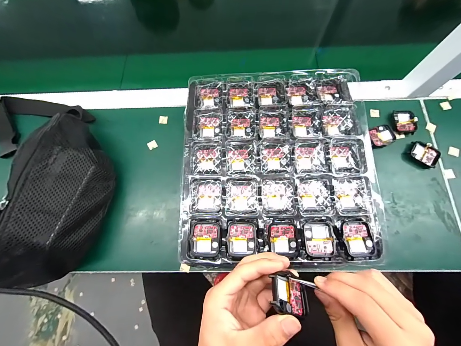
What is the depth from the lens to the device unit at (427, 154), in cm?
35.7
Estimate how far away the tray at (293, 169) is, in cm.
30.3
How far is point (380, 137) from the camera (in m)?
0.366
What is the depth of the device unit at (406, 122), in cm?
37.8
